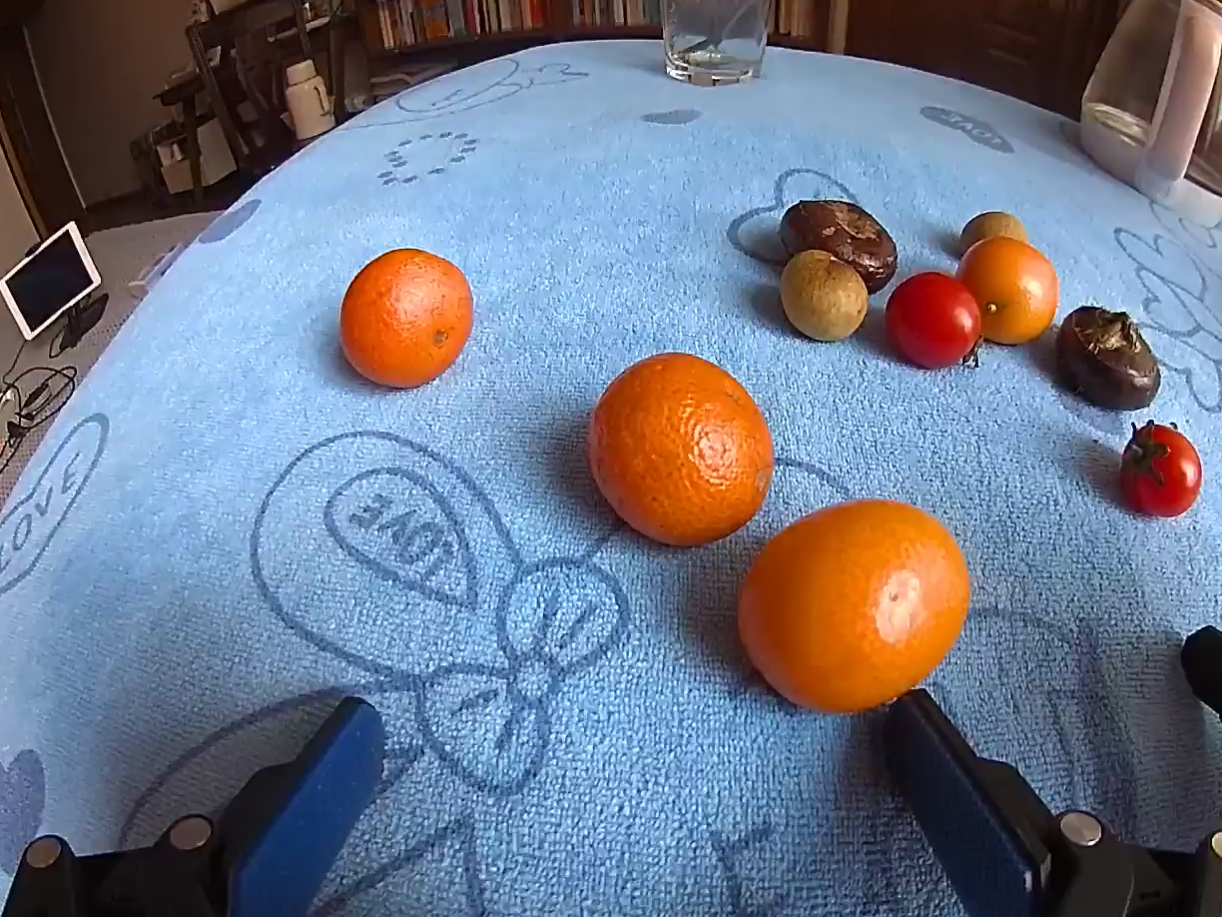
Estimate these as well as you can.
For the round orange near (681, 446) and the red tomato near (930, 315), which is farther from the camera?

The red tomato

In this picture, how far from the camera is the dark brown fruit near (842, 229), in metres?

~0.176 m

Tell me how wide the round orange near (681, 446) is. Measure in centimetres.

~3.6 cm

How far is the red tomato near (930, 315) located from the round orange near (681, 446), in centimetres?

~9.7 cm

